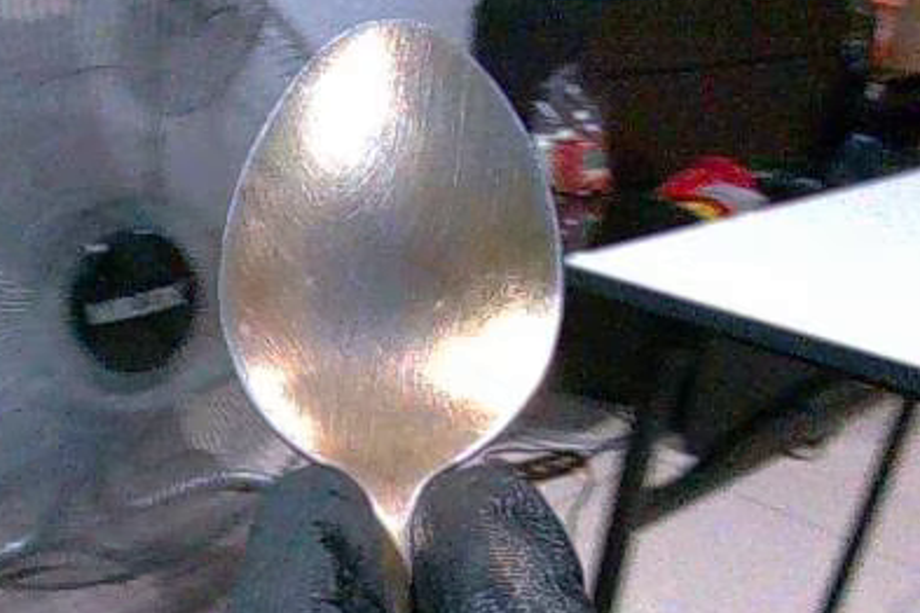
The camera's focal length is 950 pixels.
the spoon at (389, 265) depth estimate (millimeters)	116
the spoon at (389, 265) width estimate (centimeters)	4.6
